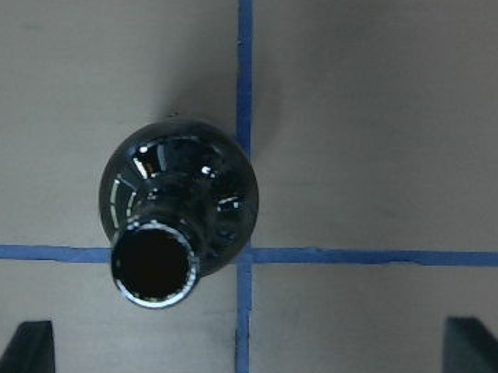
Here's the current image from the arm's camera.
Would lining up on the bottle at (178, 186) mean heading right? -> no
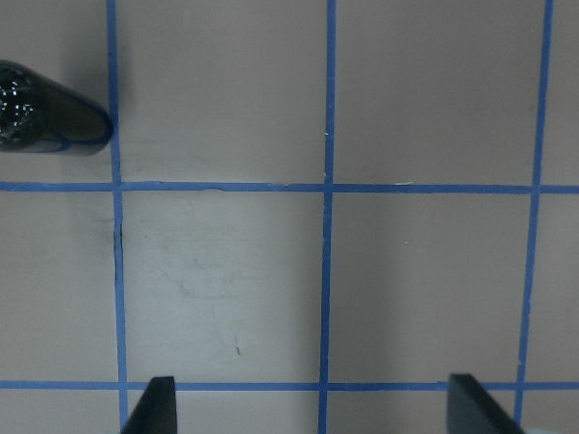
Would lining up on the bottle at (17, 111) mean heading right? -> no
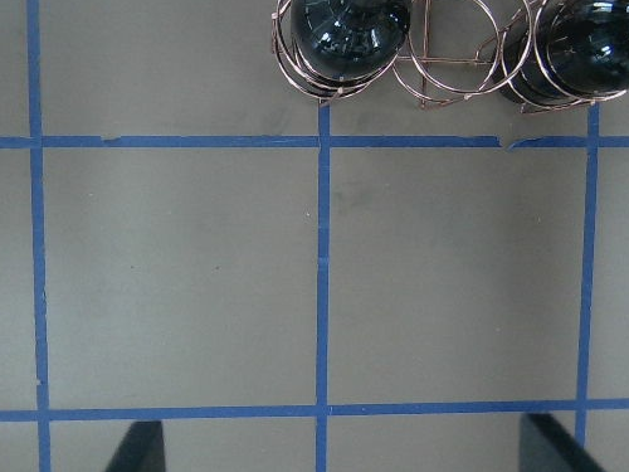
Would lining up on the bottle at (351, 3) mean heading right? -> yes
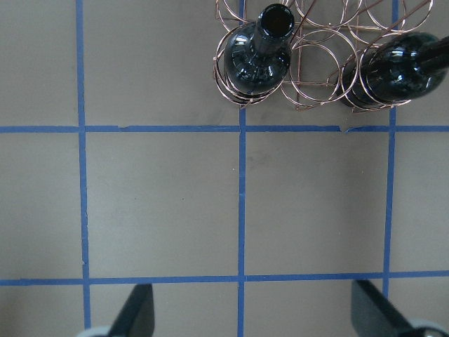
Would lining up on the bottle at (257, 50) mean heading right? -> yes
